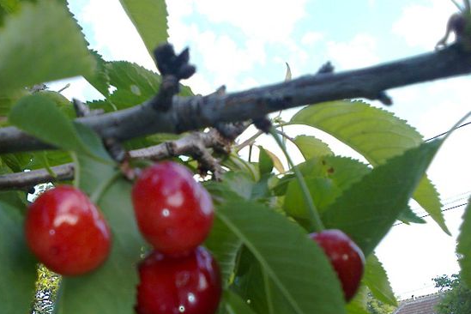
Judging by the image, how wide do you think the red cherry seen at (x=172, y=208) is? About 0.8in, judging by the image.
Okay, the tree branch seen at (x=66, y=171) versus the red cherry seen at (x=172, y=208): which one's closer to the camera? The red cherry.
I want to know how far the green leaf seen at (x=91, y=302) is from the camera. 7.8in or so.
